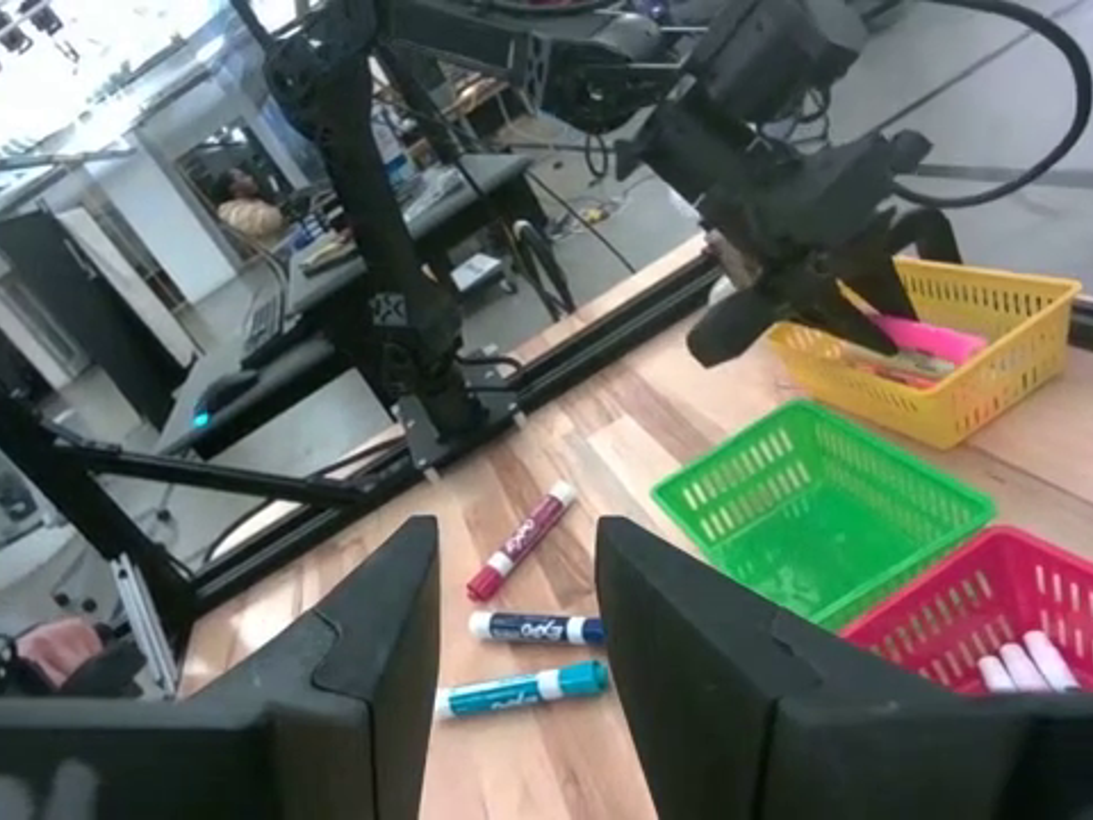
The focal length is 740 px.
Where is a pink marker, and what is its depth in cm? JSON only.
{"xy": [547, 513], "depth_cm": 57.5}
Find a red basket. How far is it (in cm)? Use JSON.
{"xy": [1007, 588], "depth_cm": 31.1}
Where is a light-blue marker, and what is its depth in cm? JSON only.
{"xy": [572, 682], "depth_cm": 42.4}
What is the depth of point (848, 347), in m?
0.509
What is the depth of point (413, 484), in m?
0.758
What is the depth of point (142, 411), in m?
3.932
